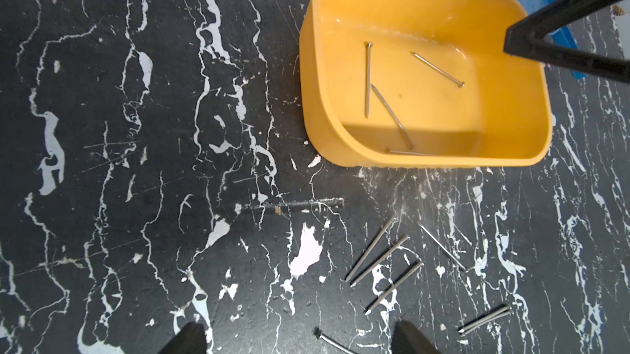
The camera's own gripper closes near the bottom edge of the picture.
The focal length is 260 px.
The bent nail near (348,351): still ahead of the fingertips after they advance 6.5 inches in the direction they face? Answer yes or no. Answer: no
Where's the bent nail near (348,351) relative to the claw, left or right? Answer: right
